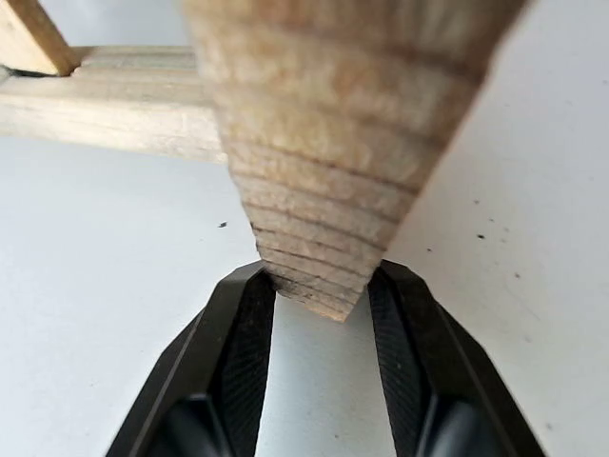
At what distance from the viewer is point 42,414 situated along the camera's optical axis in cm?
9.5

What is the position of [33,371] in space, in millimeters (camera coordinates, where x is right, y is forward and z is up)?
(-100, 102, -45)

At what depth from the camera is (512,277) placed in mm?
99

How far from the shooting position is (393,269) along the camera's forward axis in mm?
75

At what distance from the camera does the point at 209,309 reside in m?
0.065

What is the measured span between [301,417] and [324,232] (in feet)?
0.197

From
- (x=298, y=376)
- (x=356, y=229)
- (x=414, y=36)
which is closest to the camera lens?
(x=414, y=36)

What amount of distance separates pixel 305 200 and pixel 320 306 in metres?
0.039

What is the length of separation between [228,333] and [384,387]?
0.134 ft

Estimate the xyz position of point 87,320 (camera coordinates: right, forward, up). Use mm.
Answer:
(-85, 109, -28)

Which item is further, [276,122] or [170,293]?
[170,293]

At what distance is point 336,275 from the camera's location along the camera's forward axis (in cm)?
7.2

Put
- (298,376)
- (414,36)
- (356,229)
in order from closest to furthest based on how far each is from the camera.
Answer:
(414,36) < (356,229) < (298,376)

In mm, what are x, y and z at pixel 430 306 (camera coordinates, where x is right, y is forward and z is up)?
(27, 65, -13)

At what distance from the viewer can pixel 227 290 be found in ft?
0.225

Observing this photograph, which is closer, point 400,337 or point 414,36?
point 414,36

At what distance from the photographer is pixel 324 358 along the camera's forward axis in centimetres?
9.3

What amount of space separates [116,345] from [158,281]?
26 mm

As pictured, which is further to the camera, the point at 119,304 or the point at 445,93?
the point at 119,304

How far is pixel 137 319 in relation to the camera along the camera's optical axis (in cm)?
10.7

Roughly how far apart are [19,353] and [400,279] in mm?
138

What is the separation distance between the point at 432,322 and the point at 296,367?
49 mm

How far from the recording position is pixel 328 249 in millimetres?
64
